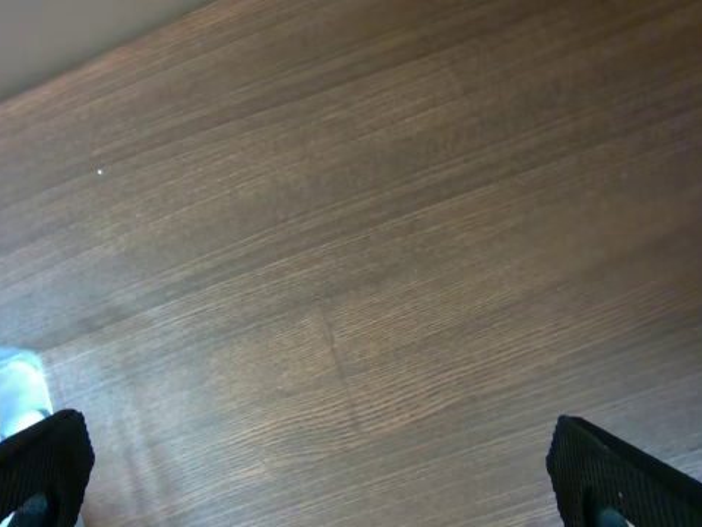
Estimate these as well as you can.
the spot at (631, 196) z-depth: 35.8cm
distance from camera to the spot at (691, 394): 33.2cm
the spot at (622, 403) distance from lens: 33.3cm
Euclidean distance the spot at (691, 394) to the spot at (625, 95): 22.0cm
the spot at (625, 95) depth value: 37.2cm
